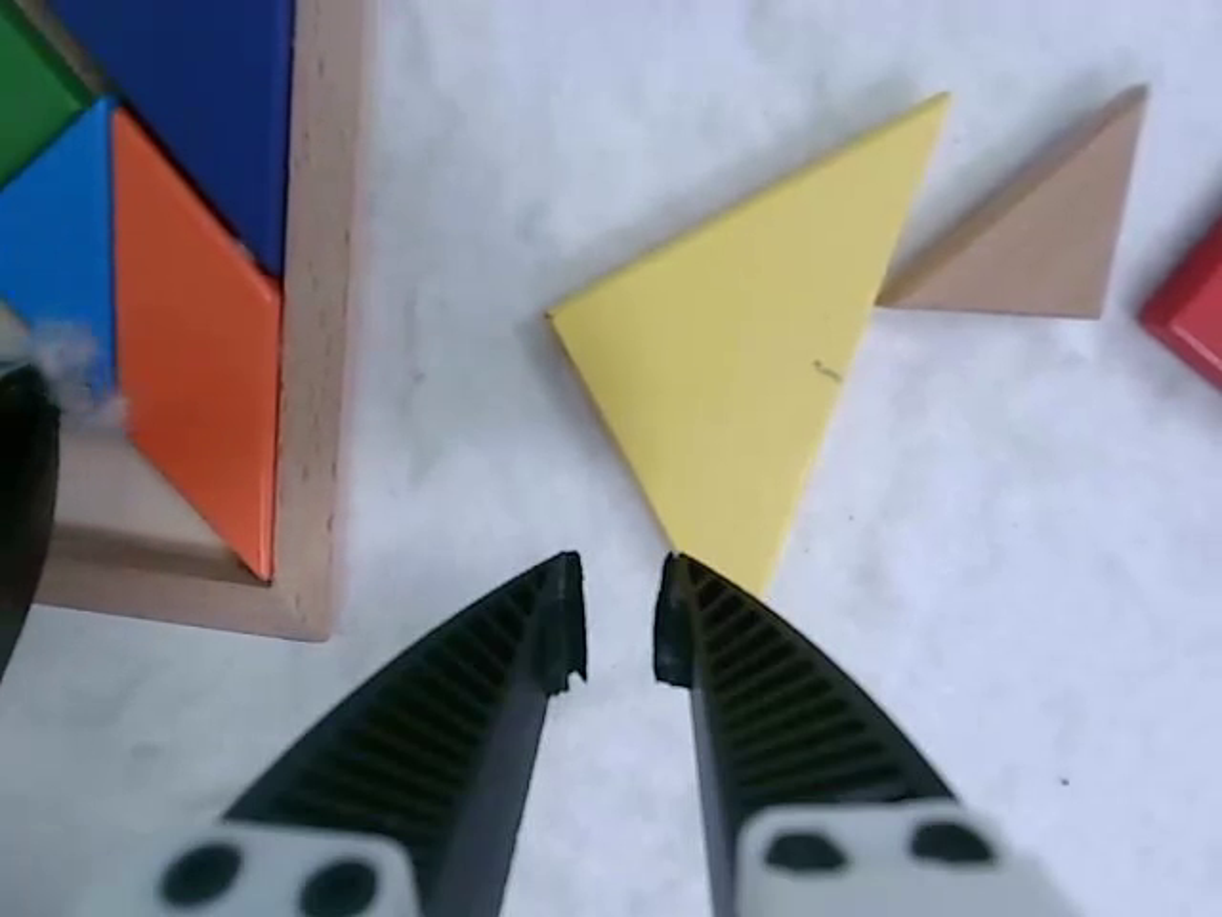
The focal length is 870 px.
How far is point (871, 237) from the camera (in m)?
0.130
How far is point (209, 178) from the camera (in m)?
0.132
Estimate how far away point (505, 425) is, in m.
0.145
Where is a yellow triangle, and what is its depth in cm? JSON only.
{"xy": [764, 365], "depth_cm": 13.5}
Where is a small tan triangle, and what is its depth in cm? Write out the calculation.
Pixel: (1041, 237)
Endpoints: (1001, 183), (1102, 307)
Span in the image = √((1102 − 1001)² + (307 − 183)²) = 160 px
Physical span ≈ 2.4 cm
Distance from the camera = focal length × physical span / span in the image = 870 × 2.4 / 160 = 13.1 cm
